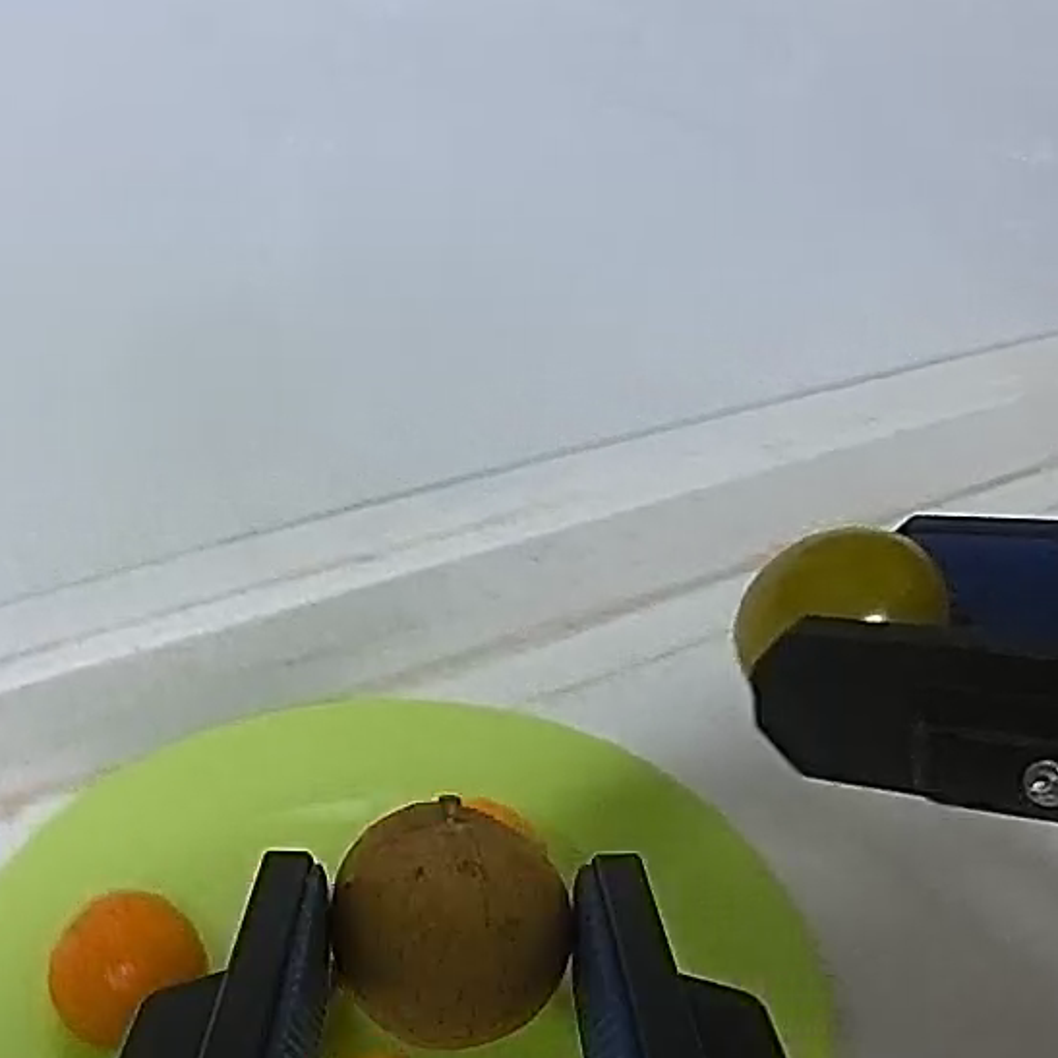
Input: When swapping the brown round fruit at x=445, y=900 and the large orange at x=124, y=944, which object travels toward the right of the frame: the brown round fruit at x=445, y=900 or the large orange at x=124, y=944?
Output: the large orange
Input: If the brown round fruit at x=445, y=900 were mistakenly moved to exactly where the large orange at x=124, y=944 is, would it shift to the left or right?
Output: left
